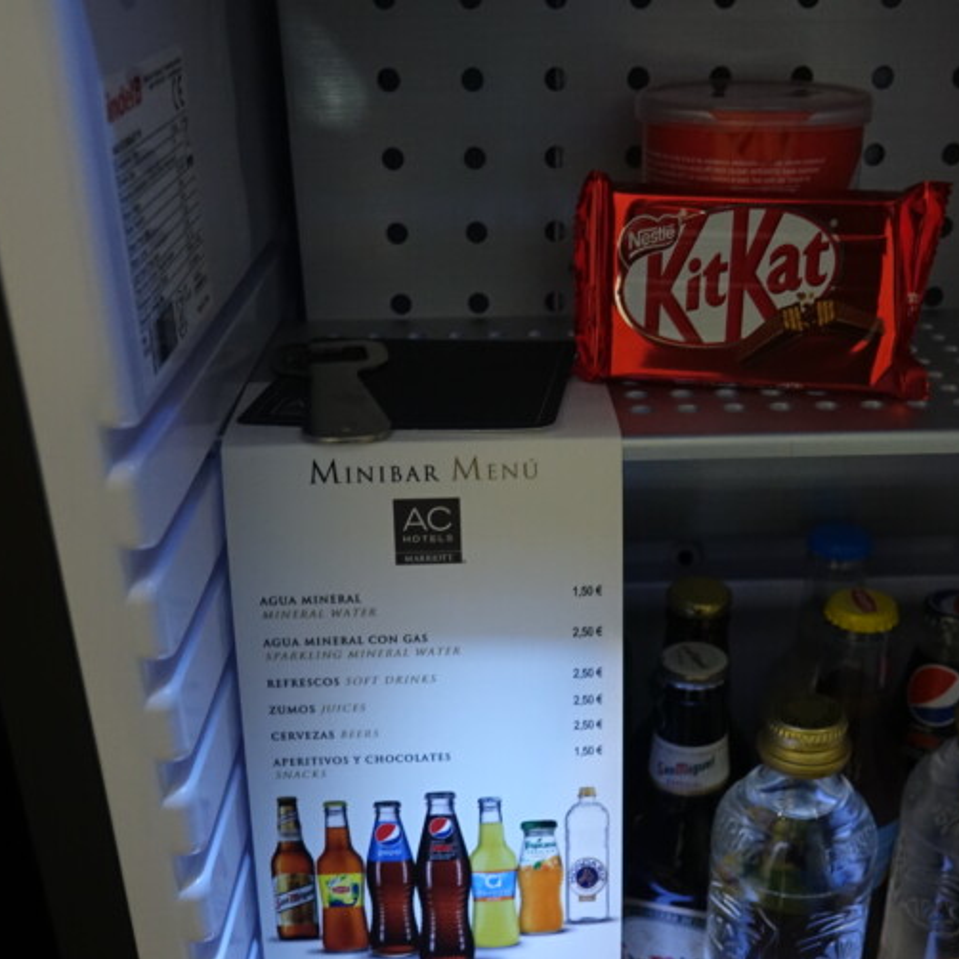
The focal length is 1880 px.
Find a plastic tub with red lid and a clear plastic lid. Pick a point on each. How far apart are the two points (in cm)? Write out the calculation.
Plastic tub with red lid: pixel (751, 138), depth ≈ 67.7 cm
Clear plastic lid: pixel (753, 104), depth ≈ 69.2 cm
Offset across the image ≈ 1.6 cm
Depth offset = 69.2 − 67.7 = 1.5 cm
Straight-line distance = √(offset across the image² + depth offset²) = √(1.6² + 1.5²) = 2.2 cm
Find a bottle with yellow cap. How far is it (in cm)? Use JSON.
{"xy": [786, 938], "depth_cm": 79.8}
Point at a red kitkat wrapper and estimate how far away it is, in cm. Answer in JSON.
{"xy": [755, 287], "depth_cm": 68.1}
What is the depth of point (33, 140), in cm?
51.9
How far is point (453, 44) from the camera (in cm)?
75.1
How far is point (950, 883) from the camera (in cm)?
80.9
